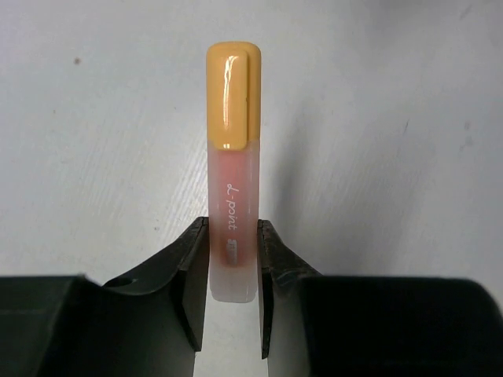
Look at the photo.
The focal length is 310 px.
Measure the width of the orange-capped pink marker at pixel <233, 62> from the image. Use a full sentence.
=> The breadth of the orange-capped pink marker at pixel <233, 62> is about 22 mm.
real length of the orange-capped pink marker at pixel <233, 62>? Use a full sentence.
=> In the real world, the longest dimension of the orange-capped pink marker at pixel <233, 62> is about 116 mm.
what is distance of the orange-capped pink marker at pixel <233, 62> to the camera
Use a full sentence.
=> From the viewpoint of this photo, the orange-capped pink marker at pixel <233, 62> is 123 mm away.
